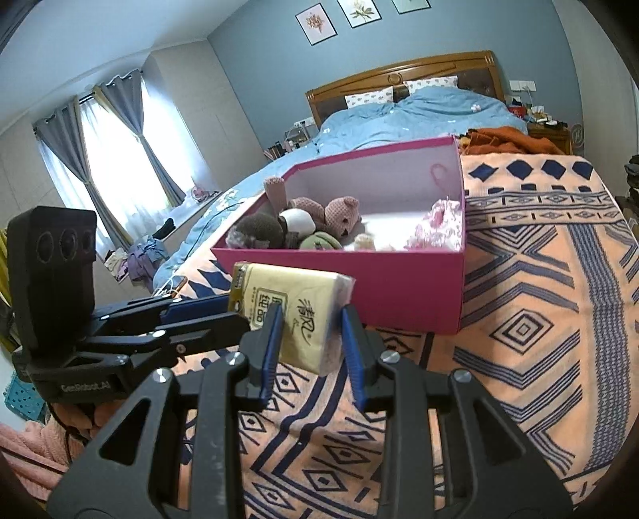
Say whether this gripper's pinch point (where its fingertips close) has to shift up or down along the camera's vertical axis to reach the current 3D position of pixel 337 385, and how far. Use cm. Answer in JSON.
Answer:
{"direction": "down", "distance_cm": 9.2}

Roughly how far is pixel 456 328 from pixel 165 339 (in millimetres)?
222

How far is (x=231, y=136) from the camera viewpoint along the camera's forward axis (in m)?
2.475

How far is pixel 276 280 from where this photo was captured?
0.431 ft

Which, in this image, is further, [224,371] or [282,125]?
[282,125]

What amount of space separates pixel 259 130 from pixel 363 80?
1.434 metres

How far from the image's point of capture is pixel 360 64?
1.652 m

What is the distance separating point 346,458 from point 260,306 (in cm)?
15.2

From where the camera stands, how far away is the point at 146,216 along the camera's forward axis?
2.122 meters

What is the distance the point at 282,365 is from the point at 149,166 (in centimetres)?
263.8

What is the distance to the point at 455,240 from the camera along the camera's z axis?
0.795ft

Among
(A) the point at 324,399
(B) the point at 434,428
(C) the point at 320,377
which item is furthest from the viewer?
(C) the point at 320,377

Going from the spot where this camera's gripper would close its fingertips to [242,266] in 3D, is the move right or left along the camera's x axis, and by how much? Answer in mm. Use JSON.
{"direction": "left", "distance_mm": 43}

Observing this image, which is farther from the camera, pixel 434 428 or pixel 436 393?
pixel 434 428

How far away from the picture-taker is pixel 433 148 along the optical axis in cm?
30.0

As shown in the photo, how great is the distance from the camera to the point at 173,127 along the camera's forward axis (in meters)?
2.101

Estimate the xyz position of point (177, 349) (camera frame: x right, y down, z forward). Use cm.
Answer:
(-6.5, 4.9, 10.1)

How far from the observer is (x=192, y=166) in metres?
2.375

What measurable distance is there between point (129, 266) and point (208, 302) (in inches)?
84.81

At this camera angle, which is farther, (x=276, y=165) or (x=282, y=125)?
(x=282, y=125)

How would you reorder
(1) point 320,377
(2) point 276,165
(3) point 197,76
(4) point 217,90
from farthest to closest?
(4) point 217,90, (3) point 197,76, (2) point 276,165, (1) point 320,377

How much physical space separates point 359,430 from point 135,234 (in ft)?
8.682

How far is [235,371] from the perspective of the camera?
71 mm

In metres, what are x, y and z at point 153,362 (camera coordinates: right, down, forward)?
(-0.071, 0.051, 0.086)

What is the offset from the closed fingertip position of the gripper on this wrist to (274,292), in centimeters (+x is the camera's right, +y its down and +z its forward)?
(-2.0, -1.4, 0.1)

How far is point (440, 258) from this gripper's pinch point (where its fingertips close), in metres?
0.092

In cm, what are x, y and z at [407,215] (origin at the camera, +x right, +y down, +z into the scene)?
(15.1, -5.4, 35.8)
